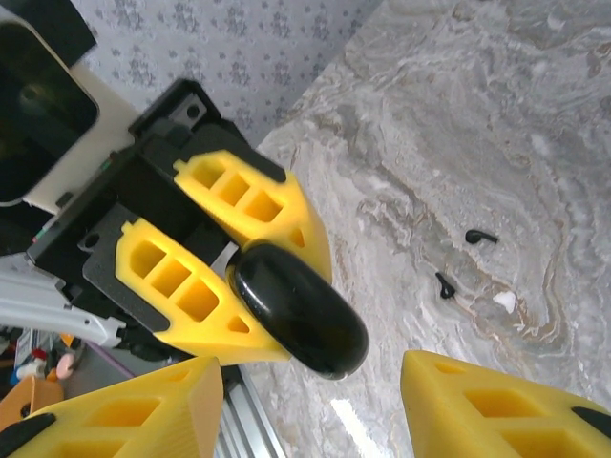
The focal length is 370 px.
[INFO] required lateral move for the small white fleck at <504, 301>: right
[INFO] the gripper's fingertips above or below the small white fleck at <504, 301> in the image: below
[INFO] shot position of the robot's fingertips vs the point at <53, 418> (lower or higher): higher
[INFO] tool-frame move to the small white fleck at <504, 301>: 189 mm to the right / 148 mm down / 223 mm forward
